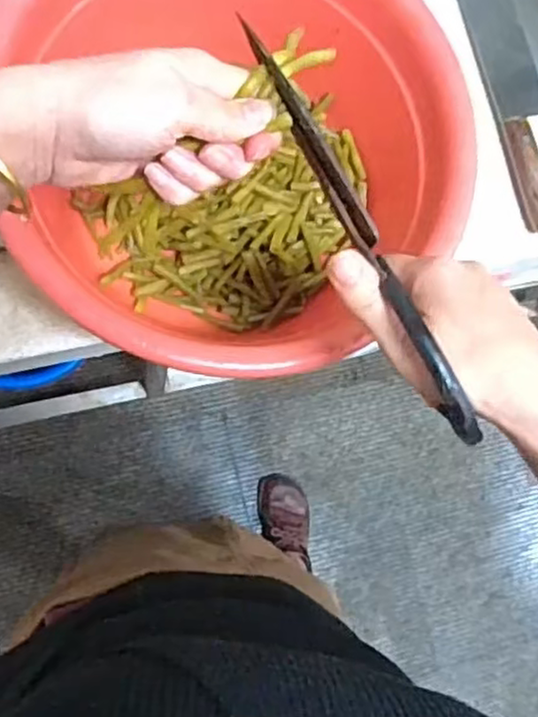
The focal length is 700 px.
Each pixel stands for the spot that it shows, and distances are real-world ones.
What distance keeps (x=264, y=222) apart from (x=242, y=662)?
37.8 centimetres

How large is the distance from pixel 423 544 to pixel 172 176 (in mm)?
1216

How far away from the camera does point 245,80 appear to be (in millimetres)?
344

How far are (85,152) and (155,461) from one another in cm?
106.3

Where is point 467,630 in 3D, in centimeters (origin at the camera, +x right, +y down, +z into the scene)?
(39.8, 54.8, 137.0)

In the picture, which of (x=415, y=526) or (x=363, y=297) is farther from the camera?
(x=415, y=526)

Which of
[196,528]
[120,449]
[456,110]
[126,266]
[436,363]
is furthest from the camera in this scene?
[120,449]

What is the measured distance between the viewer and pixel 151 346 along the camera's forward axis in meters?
0.425

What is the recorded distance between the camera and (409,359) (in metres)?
0.326

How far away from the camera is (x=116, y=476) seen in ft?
4.333

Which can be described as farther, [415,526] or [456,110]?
[415,526]

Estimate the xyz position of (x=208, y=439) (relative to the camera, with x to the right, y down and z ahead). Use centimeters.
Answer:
(-11.8, 16.2, 135.2)

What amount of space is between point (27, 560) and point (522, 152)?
108.7 centimetres

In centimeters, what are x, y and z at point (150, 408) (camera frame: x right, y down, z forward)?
(-22.5, 9.9, 132.3)

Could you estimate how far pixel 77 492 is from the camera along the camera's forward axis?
130.2 cm

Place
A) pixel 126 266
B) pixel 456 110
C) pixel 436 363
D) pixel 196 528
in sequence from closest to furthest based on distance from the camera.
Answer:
pixel 436 363 < pixel 456 110 < pixel 126 266 < pixel 196 528

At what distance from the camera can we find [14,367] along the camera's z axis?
0.548 meters

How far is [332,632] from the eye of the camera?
0.401 meters

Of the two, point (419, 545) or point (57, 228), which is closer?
point (57, 228)

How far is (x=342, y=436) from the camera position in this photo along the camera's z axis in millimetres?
1424

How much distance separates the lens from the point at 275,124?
346 mm

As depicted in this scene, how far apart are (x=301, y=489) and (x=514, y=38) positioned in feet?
2.963

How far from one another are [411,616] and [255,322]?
1026mm
